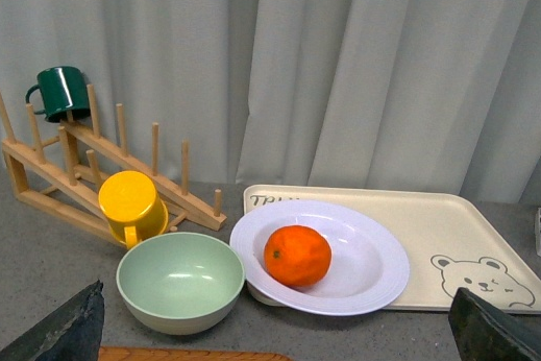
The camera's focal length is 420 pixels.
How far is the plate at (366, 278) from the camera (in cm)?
53.0
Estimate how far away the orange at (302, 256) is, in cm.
50.9
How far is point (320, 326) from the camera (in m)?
0.473
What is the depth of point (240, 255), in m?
0.516
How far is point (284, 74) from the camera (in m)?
0.621
